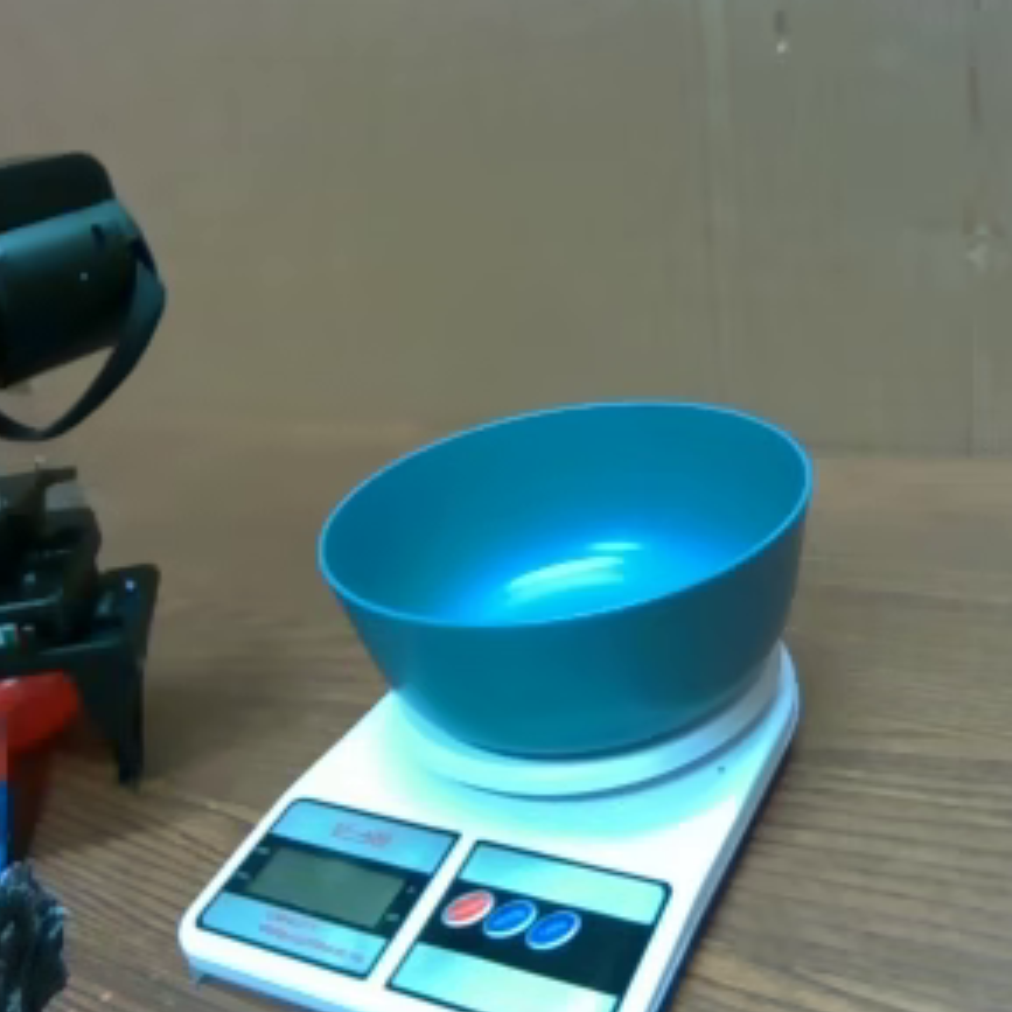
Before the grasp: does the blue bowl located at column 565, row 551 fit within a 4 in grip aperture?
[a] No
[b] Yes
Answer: [a]
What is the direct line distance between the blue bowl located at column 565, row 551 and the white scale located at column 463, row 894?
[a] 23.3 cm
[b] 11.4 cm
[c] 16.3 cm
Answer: [c]
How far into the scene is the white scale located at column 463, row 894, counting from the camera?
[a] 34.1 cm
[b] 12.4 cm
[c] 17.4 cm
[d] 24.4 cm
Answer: [a]
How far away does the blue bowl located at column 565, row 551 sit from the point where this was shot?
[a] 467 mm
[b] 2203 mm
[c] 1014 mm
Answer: [a]
